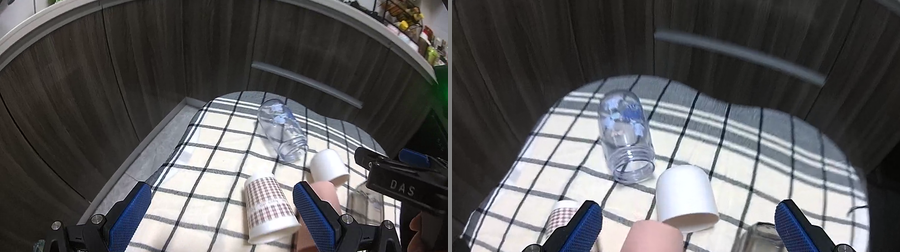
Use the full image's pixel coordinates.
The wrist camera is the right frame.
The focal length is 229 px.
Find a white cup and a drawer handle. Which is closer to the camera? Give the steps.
White cup: at (685, 196), depth ~ 23.0 cm
Drawer handle: at (738, 50), depth ~ 67.0 cm
Comparison: 23.0 < 67.0
Closer: white cup
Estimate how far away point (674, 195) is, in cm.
23.3
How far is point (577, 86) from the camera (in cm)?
98.3
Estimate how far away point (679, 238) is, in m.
0.219
